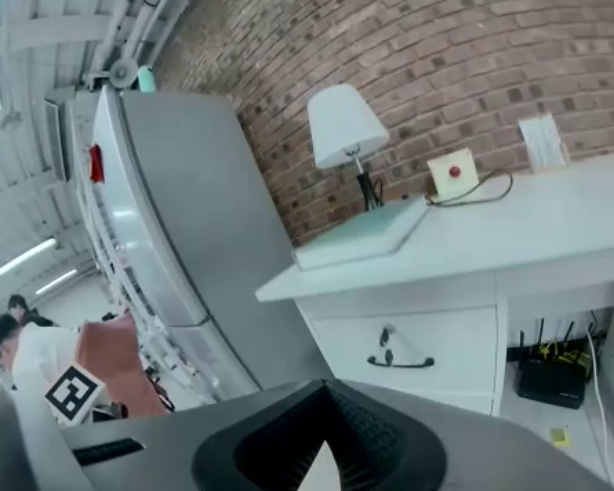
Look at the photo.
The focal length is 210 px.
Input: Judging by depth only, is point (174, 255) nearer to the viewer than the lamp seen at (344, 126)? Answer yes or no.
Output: no
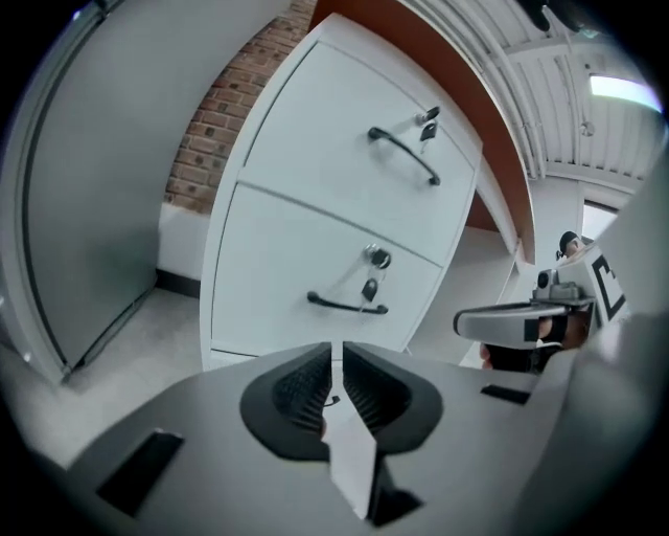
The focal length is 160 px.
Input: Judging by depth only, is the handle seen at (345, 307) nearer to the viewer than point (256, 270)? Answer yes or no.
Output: no
